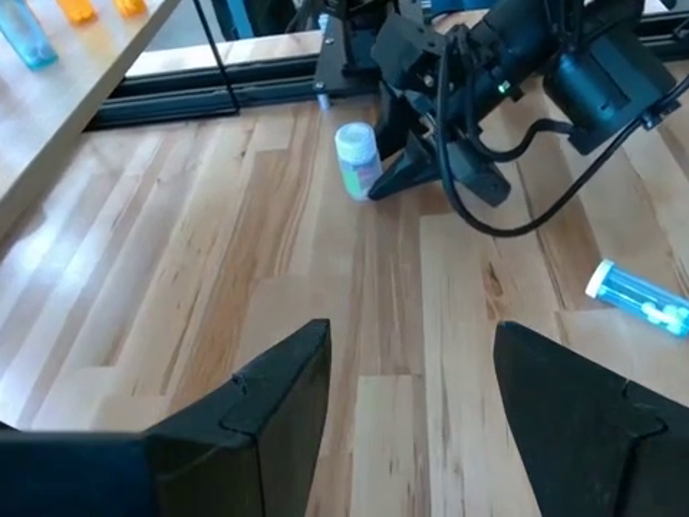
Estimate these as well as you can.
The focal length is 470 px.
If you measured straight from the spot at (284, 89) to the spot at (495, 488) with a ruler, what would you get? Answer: 45.1 cm
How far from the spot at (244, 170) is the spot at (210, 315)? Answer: 17.2 cm
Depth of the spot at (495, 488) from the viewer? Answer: 23.9 cm
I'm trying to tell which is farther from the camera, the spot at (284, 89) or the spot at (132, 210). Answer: the spot at (284, 89)
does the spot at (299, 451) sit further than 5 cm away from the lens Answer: yes
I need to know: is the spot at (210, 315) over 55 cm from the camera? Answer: no
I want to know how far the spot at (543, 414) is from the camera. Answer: 8.0 cm
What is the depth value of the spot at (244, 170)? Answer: 46.8 cm
